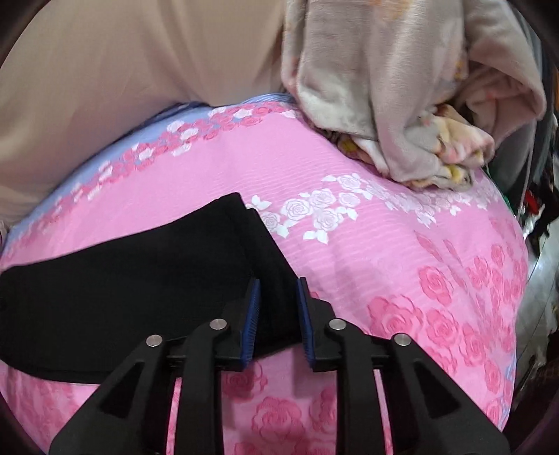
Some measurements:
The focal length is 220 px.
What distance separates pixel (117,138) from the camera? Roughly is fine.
15 in.
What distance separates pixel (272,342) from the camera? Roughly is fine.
5 in.
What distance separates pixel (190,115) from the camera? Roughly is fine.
15 in.
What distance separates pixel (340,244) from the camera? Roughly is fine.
6 in.
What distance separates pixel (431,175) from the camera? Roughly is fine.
9 in.
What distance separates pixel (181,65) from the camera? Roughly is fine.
11 in.
